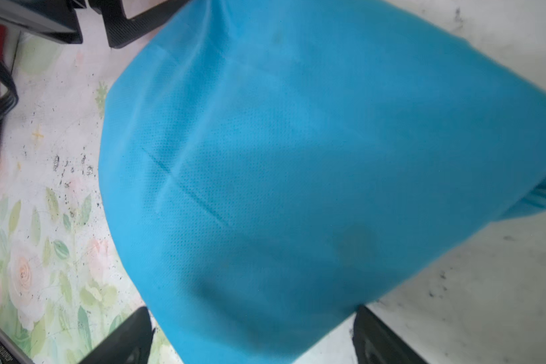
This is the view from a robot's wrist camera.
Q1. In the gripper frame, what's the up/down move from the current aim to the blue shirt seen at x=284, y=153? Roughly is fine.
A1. 5 cm up in the wrist view.

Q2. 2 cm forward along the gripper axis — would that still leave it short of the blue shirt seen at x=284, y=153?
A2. yes

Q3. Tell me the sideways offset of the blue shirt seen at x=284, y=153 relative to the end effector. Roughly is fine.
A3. Looks like 2 cm right.

